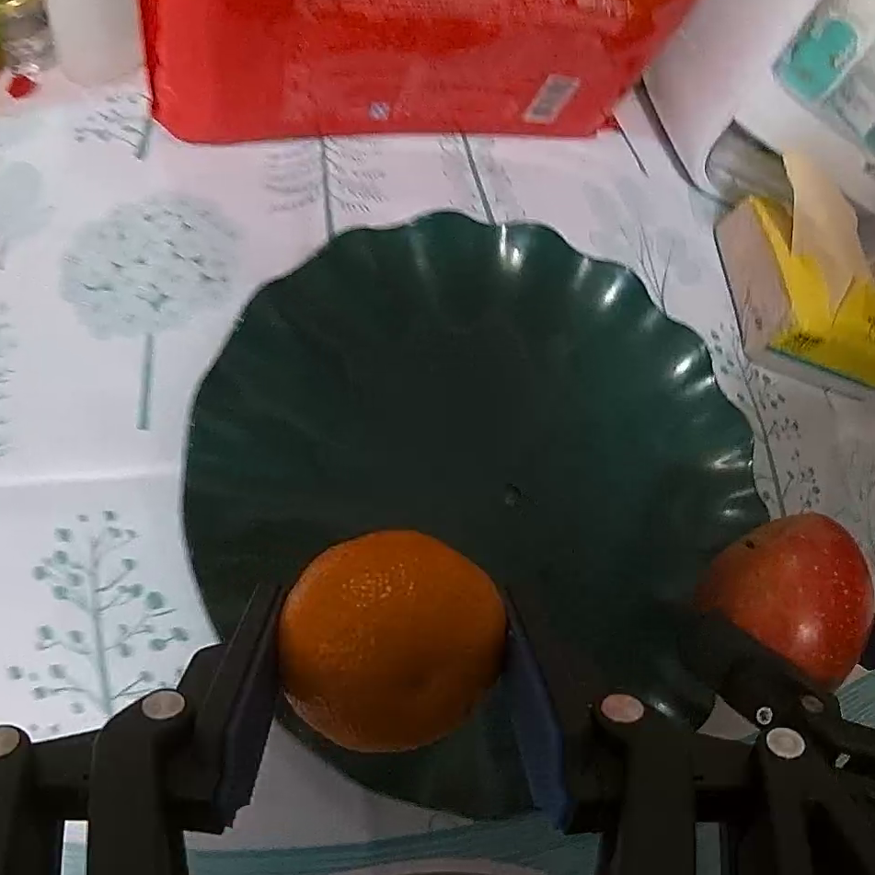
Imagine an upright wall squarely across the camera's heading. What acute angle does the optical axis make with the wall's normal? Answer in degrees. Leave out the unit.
64
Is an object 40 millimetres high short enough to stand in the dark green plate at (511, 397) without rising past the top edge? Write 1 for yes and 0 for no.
0
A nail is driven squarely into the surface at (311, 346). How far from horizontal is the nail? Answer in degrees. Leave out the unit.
62
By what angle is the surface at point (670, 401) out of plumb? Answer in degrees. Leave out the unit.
65
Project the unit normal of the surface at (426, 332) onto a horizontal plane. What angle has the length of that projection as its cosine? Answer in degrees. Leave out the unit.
80
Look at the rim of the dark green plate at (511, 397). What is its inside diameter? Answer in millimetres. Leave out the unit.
222
